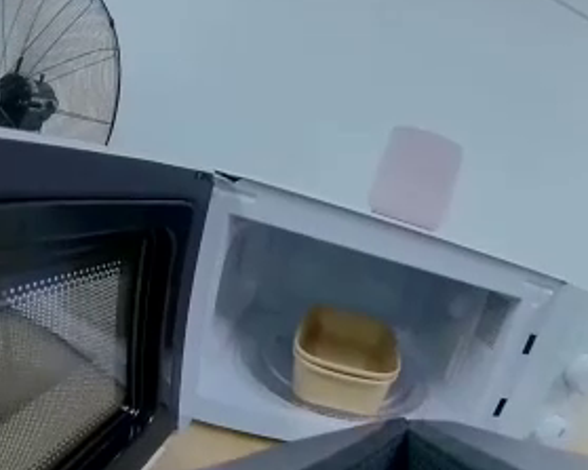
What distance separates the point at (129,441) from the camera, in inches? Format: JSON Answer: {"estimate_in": 8.9}
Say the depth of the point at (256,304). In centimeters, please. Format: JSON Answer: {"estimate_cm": 55.9}
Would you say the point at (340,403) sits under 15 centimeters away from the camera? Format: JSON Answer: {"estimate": false}
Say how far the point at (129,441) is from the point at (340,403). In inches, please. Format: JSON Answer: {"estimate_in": 8.1}
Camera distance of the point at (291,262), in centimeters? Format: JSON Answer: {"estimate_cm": 57.7}
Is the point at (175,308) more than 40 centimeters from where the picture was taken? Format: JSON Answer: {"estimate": false}
